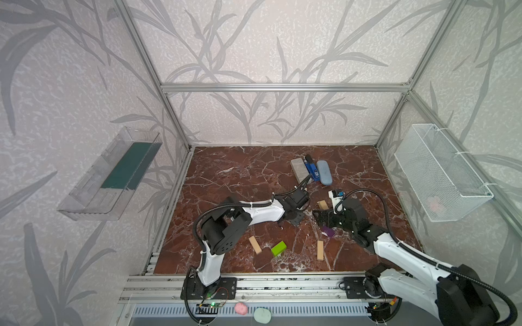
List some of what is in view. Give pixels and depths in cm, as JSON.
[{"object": "green block", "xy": [277, 249], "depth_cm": 82.9}]
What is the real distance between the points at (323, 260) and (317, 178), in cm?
40.1
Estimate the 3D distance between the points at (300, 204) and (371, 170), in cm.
59.3
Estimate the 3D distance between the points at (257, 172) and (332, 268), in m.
0.586
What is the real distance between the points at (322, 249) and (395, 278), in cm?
29.1
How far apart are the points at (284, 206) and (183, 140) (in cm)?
85.8
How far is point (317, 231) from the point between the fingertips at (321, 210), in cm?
10.7
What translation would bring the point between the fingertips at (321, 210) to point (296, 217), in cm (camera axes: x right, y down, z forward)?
-10.9, 2.3, -2.3
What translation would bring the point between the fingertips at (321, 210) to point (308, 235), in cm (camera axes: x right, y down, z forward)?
-5.2, 11.6, 1.6
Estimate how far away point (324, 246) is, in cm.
85.2
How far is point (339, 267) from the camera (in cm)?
80.5
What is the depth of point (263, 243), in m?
0.866
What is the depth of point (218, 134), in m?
1.226
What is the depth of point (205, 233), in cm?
51.5
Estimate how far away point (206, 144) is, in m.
1.273
